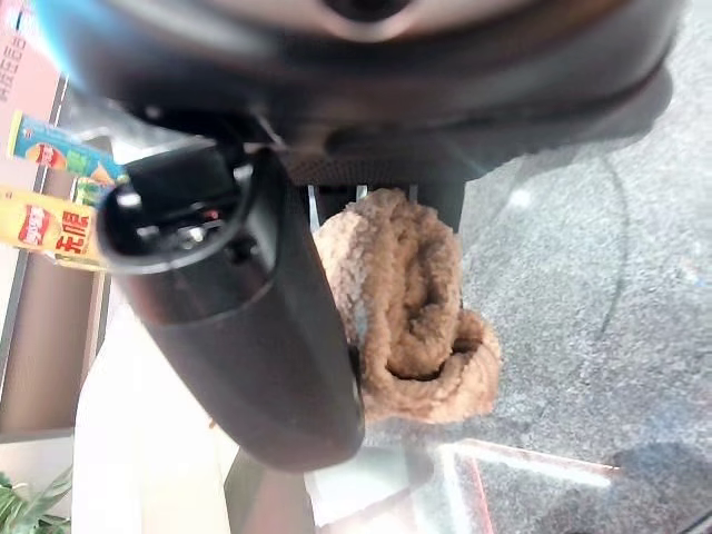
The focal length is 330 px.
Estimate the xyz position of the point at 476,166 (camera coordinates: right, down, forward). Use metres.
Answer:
(0.025, -0.022, 0.068)

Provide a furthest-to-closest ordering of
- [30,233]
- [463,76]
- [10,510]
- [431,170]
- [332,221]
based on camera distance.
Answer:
[10,510]
[30,233]
[332,221]
[431,170]
[463,76]

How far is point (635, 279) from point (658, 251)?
0.039 metres

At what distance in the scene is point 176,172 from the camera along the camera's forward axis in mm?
51

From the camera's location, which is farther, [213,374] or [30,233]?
[30,233]

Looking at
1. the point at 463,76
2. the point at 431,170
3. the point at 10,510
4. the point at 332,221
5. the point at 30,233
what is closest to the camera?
the point at 463,76

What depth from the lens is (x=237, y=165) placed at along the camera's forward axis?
0.054 meters

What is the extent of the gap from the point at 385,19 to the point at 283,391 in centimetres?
6.2

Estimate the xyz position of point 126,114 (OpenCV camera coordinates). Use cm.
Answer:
(-3.3, -2.3, 4.9)

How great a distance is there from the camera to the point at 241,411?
6.9 centimetres

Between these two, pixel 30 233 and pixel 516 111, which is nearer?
pixel 516 111

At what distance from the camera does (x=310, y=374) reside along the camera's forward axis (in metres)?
0.068

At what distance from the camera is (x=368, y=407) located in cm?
8.1

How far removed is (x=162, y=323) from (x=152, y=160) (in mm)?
25

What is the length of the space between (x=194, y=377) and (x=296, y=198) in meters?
0.038

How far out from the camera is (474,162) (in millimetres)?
67

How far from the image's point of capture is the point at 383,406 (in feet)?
0.263

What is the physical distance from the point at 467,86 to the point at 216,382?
2.49 inches

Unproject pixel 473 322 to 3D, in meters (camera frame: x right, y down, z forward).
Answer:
(0.030, 0.012, 0.085)

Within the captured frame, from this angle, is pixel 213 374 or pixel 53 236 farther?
pixel 53 236

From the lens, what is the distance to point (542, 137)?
57 millimetres

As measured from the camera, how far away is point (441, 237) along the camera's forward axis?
8.8 cm
